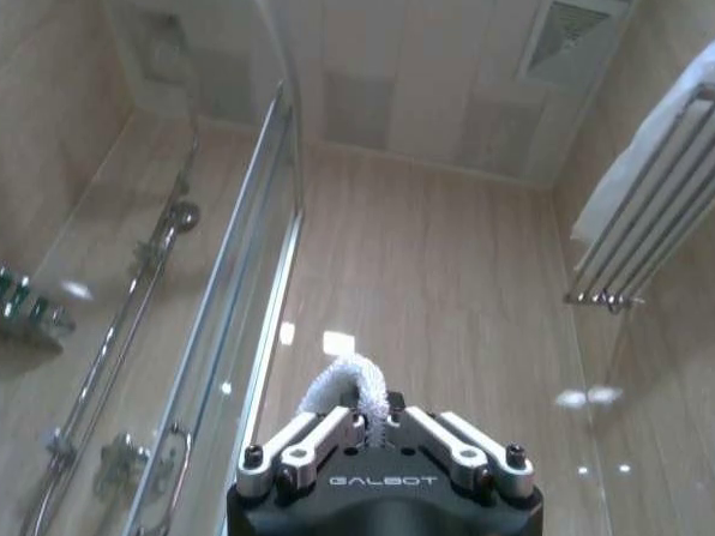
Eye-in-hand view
Which is nearer to the camera, would you say: the wall rack at (635,239) or the point at (655,118)?
the point at (655,118)
Guess how far the point at (631,333) is from the lens.
1.05 m
Is the point at (109,35) less than 0.6 m out from the lens?
no
Estimate depth: the point at (332,173).
1.57 m
What distance separates the point at (167,296) from the camera?
1.24 m
Is the point at (355,202) further away from the camera than the point at (338,342)?
yes
